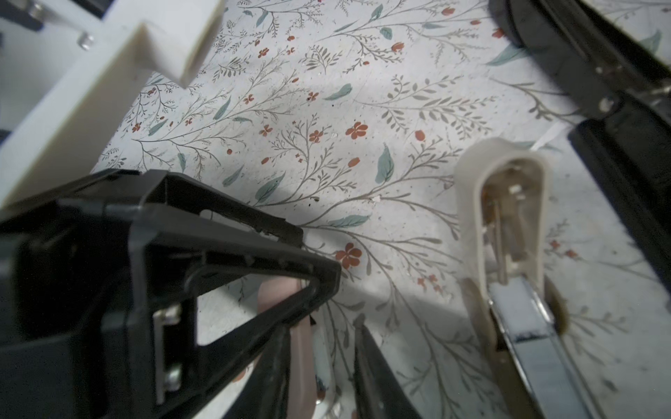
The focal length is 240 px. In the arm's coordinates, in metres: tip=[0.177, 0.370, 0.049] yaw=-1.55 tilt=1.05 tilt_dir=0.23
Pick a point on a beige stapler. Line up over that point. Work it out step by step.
Beige stapler: at (508, 224)
Going straight down, the gripper lands at: (346, 343)
Error right in the picture ≈ 0.075 m
Error up in the picture ≈ 0.031 m
Picture right, in the arm's axes = (cos(yaw), sin(yaw)) = (cos(-1.55), sin(-1.55)) = (0.021, -1.000)
Picture up, in the arm's axes = (-sin(yaw), cos(yaw)) = (1.000, 0.021)
Move = error right × picture right + error up × picture up = 0.075 × (0.021, -1.000) + 0.031 × (1.000, 0.021) = (0.033, -0.074) m
Goal = tip + move = (0.177, 0.370) + (0.033, -0.074) = (0.210, 0.296) m
Length of the move = √(0.033² + (-0.074)²) = 0.081 m
Already lined up (within 0.02 m)? 0.081 ≥ 0.02, so no
